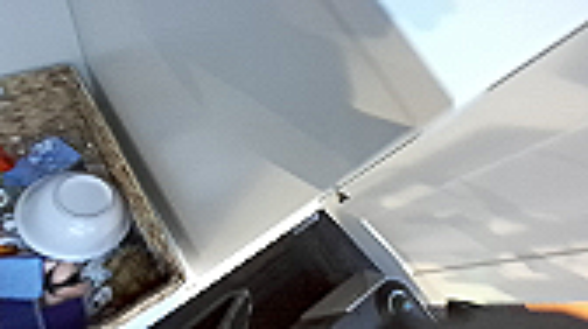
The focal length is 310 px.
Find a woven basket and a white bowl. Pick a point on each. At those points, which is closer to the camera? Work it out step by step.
Woven basket: at (127, 218), depth ≈ 63.1 cm
White bowl: at (75, 211), depth ≈ 55.9 cm
Compare the depths: 55.9 < 63.1
Closer: white bowl
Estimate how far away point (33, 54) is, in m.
0.562
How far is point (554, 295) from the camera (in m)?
0.570
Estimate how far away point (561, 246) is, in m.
0.492
